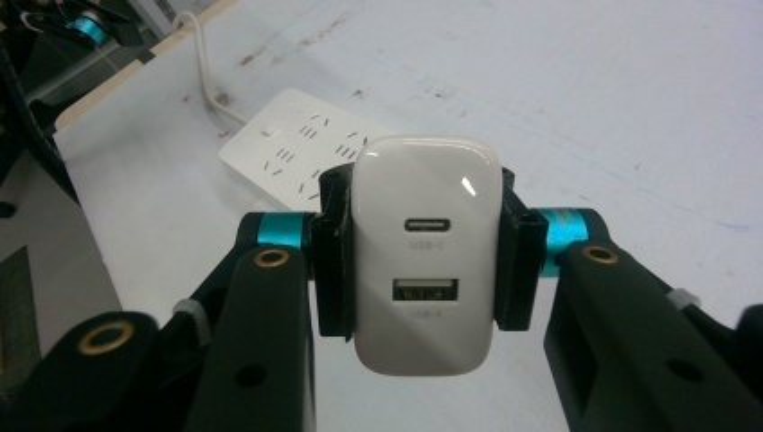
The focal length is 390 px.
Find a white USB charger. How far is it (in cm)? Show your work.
Location: (427, 252)
Opposite edges: (427, 137), (427, 375)
Size in pixels = 375 - 137 = 238 px
Real size ≈ 5.9 cm
Depth = focal length · real size / size in pixels = 390 · 5.9 / 238 = 9.7 cm
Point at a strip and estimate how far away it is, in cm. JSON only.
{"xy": [294, 150], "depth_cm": 29.3}
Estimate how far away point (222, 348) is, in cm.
5.5
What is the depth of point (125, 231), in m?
0.345
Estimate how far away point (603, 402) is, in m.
0.060
